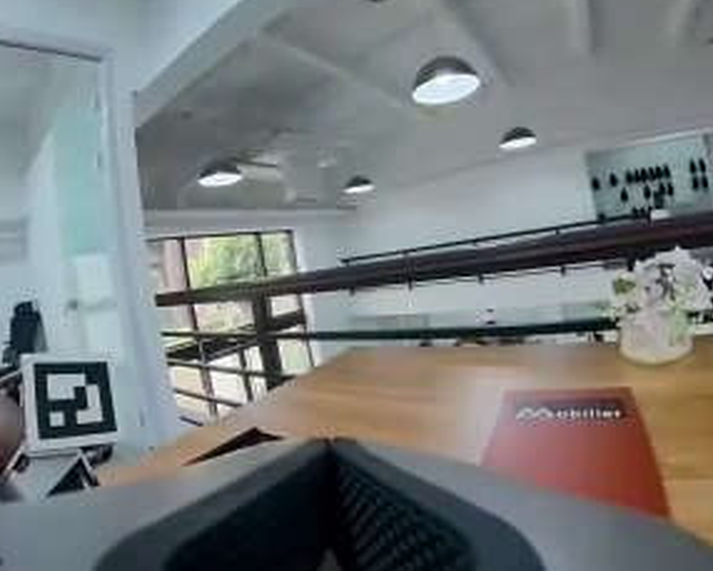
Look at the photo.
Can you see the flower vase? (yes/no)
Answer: yes
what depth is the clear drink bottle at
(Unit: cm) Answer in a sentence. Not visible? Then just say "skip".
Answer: skip
